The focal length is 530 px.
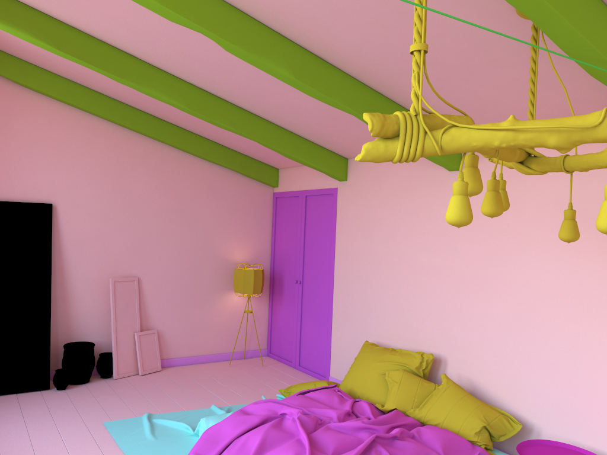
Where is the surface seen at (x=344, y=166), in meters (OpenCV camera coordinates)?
(0.52, -0.86, 6.67)

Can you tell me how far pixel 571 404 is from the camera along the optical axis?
13.7ft

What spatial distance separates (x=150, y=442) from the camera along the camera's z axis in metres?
4.80

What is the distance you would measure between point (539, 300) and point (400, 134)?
3080mm

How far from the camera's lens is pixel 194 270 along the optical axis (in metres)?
7.58

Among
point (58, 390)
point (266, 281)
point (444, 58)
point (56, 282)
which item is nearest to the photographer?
point (444, 58)

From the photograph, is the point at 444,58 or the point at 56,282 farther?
the point at 56,282

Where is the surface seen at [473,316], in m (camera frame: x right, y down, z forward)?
(1.62, 0.79, 4.99)

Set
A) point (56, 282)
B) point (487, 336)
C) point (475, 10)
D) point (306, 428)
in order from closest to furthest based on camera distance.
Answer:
point (475, 10) < point (306, 428) < point (487, 336) < point (56, 282)

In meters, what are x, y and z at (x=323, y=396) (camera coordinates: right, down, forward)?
(0.20, 1.58, 5.11)

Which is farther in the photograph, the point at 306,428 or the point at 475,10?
the point at 306,428

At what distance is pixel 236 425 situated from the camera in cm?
435

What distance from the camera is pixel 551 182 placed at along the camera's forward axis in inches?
172

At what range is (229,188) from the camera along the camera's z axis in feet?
25.7

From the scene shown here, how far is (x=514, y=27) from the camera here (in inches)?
126

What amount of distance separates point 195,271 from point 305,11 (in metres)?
4.75

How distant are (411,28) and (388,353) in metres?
3.26

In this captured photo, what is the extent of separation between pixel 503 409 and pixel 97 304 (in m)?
5.02

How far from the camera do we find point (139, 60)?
17.2 feet

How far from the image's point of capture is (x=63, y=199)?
661cm

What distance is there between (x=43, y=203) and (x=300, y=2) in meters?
4.45

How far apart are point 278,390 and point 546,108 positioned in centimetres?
395

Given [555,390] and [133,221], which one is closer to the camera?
[555,390]
